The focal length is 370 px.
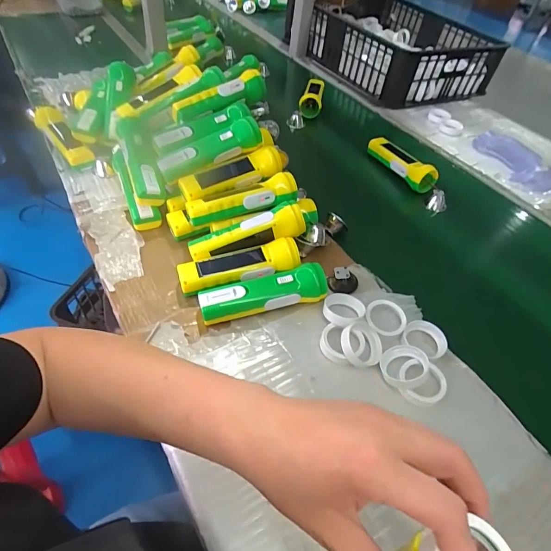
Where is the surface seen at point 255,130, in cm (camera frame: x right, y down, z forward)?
(-3.2, -22.7, 57.5)

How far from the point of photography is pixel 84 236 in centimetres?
55.1

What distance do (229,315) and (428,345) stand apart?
25.7cm

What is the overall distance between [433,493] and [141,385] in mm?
192

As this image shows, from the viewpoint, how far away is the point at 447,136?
886 millimetres

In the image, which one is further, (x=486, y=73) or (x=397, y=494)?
(x=486, y=73)

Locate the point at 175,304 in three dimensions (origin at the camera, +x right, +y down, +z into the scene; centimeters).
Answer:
(-13.2, 3.8, 48.3)

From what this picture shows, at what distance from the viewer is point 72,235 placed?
1750 millimetres

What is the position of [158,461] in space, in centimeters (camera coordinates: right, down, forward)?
(-20.1, 32.1, 63.2)

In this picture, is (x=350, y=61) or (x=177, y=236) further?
(x=350, y=61)

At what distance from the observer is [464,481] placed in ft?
0.670

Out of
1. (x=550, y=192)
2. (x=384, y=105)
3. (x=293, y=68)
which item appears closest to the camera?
(x=550, y=192)

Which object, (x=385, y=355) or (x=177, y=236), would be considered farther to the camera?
(x=177, y=236)

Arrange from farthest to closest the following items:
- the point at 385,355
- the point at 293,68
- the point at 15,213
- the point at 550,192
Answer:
the point at 15,213 → the point at 293,68 → the point at 550,192 → the point at 385,355

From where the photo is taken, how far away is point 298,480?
7.64 inches

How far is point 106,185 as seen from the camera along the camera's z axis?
24.72 inches

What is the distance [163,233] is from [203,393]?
1.207 ft

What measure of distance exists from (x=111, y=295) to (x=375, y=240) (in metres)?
0.510

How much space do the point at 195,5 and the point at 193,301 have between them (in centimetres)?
169.3

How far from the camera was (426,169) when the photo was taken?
69.1cm

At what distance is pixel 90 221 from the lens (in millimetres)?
564

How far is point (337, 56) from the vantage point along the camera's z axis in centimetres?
105.2

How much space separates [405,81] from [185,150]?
655 millimetres
